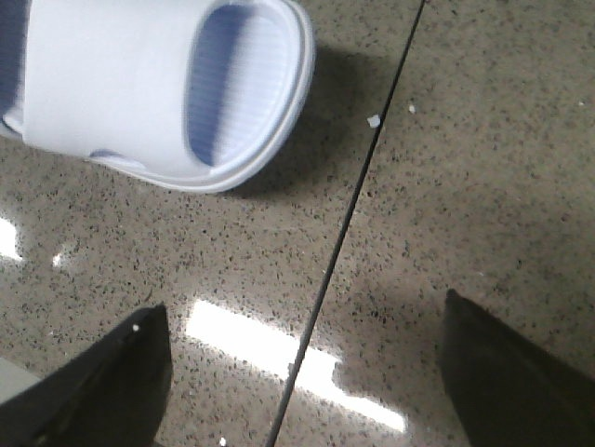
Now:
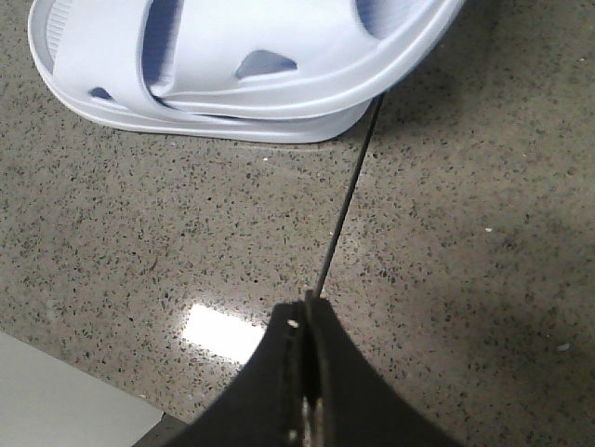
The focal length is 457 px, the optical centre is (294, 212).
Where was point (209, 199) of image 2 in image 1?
[204, 231]
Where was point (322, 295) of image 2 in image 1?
[313, 333]
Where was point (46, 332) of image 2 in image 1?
[43, 359]
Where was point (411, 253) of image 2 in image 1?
[402, 294]
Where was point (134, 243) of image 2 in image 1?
[129, 273]
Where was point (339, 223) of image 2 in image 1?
[332, 261]
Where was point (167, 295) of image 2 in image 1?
hidden
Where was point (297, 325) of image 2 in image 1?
on the gripper
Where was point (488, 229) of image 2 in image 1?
[479, 273]
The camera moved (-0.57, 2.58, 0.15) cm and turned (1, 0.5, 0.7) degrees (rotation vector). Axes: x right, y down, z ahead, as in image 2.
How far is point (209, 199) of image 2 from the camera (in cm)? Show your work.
In image 1: (204, 231)
Lens distortion: small
With the camera's turn undone = (204, 231) rotated by (-1, -0.5, -0.7) degrees = (200, 240)
Shift in y = 240 - 199 = 41 px
Pixels from centre = 240 - 212 = 28 px
Depth = (focal length · move down - pixels from centre · move ahead) / shift = (457 · 2.58 - 28 · 0.15) / 41 = (1179.06 - 4.2) / 41 = 1174.86 / 41 = 28.7 cm
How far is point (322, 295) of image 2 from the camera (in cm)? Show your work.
In image 1: (313, 333)
Lens distortion: small
With the camera's turn undone = (313, 333) rotated by (-1, -0.5, -0.7) degrees = (311, 341)
Shift in y = 341 - 295 = 46 px
Pixels from centre = 341 - 212 = 129 px
Depth = (focal length · move down - pixels from centre · move ahead) / shift = (457 · 2.58 - 129 · 0.15) / 46 = (1179.06 - 19.35) / 46 = 1159.71 / 46 = 25.2 cm
